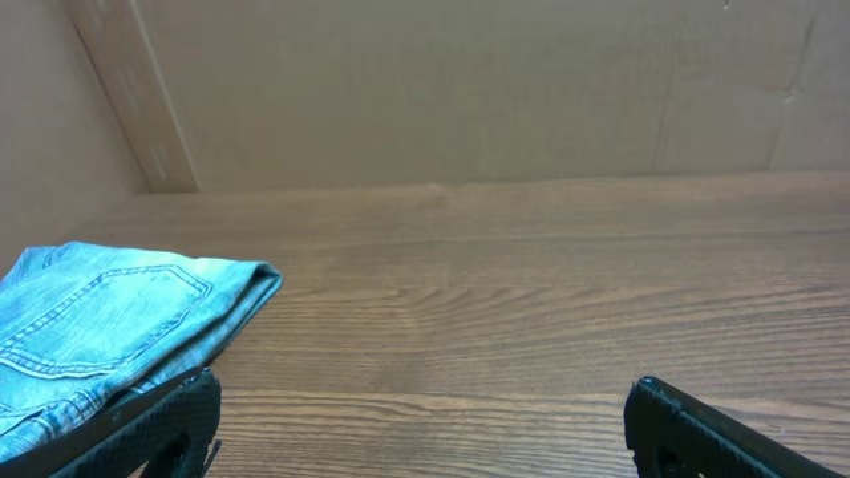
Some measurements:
Does the jeans seen at (120, 316) lie closer than 50 cm to the tips of the claw? Write 1 for yes and 0 for no.
1
